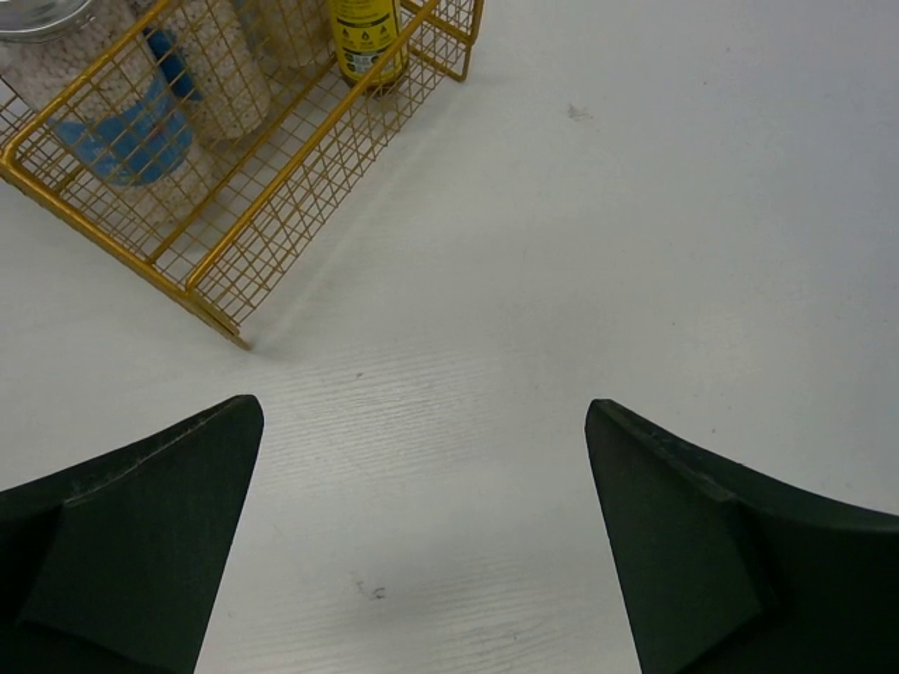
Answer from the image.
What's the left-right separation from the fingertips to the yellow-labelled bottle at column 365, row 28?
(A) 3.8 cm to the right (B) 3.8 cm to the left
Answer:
(B) 3.8 cm to the left
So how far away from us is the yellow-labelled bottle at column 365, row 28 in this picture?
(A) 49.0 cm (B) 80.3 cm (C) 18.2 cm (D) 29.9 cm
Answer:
(D) 29.9 cm
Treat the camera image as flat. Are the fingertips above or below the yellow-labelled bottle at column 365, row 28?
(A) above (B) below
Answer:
(B) below
